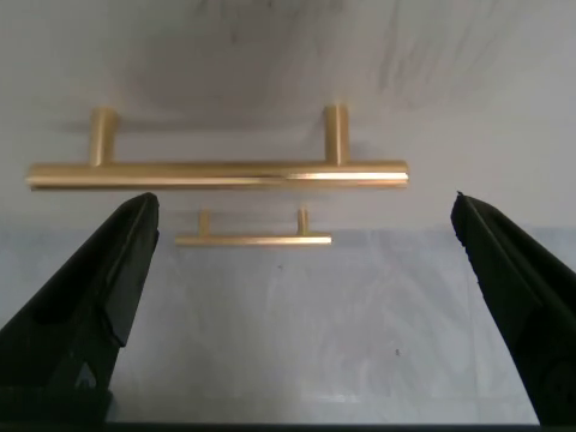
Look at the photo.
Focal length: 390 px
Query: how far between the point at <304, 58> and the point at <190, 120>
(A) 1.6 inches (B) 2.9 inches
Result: B
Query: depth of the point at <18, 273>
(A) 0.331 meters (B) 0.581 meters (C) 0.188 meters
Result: B
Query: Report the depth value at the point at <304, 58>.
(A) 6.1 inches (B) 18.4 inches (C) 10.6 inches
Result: A
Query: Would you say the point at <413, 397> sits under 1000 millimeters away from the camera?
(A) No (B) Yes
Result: B
